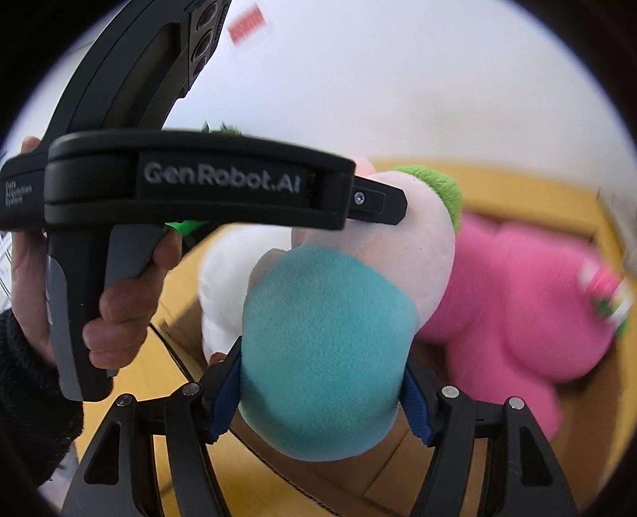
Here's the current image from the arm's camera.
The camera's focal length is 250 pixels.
From the camera's viewpoint, the closer of point (x=466, y=315) and point (x=483, y=180) is point (x=466, y=315).
Going straight from point (x=483, y=180) to point (x=377, y=76) covers 44.9 centimetres.
In the real scene, point (x=466, y=315) and point (x=388, y=112) are separated by 73.1 centimetres, point to point.
In camera coordinates, point (x=388, y=112) has a depth of 63.7 centimetres.
Along the camera's viewing axis, point (x=400, y=378) is 9.3 centimetres out.
The camera sees point (x=377, y=76) at a depth of 56.1 centimetres.
